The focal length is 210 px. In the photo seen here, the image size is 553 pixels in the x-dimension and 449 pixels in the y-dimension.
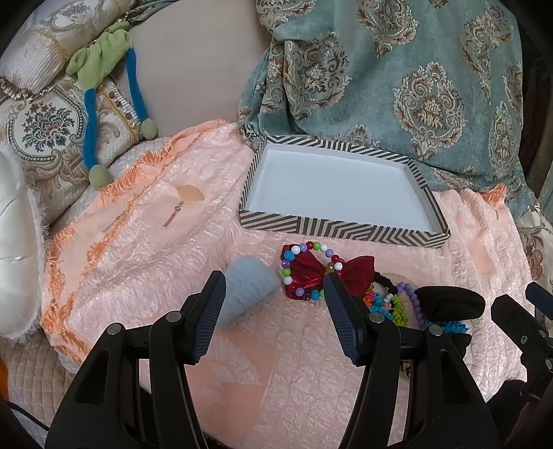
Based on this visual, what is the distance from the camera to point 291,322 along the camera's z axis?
20.7 centimetres

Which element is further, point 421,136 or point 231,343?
point 421,136

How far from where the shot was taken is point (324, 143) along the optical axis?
1.351ft

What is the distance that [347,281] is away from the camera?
0.22 metres

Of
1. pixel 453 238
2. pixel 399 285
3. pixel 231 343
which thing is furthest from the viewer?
pixel 453 238

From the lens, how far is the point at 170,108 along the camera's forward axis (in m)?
0.56

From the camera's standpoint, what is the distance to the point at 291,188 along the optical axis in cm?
35.9

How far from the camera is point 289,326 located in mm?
204

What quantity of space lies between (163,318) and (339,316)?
7.6cm

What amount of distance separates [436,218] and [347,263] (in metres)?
0.22

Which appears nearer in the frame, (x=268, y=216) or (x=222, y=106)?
(x=268, y=216)

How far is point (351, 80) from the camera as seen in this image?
369 mm

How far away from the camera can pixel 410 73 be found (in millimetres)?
328

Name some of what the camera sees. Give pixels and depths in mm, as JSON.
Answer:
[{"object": "pink quilt", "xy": [144, 241], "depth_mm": 276}]

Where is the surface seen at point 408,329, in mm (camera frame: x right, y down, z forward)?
(56, 43, 69)

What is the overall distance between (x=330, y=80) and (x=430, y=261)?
16.90 inches

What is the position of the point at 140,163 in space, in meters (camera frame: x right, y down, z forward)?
(-0.296, -0.140, 0.392)

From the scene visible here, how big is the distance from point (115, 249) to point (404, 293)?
1.385 ft
